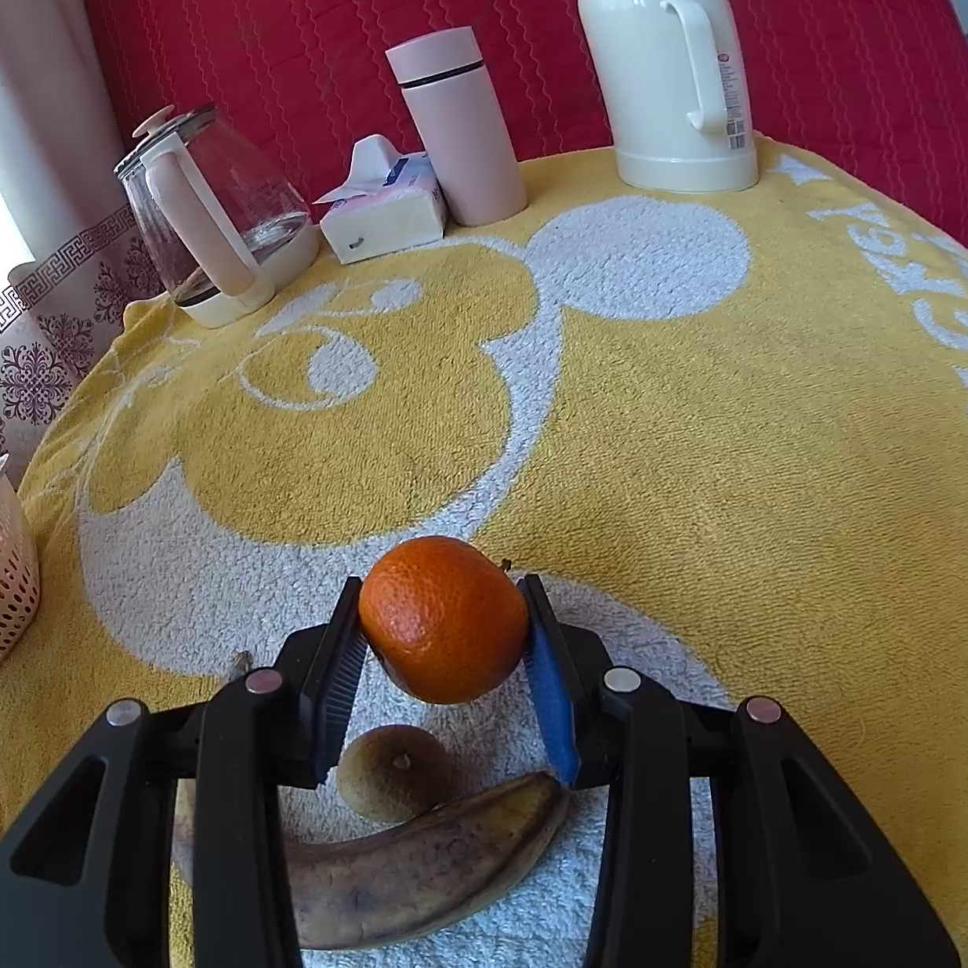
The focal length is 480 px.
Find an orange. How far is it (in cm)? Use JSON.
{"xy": [444, 615], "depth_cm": 9.3}
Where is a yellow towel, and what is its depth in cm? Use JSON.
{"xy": [770, 432], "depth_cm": 13.9}
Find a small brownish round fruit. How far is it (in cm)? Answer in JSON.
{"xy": [396, 771], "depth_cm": 9.2}
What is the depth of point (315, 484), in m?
0.20
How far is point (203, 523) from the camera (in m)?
0.21
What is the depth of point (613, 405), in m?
0.17
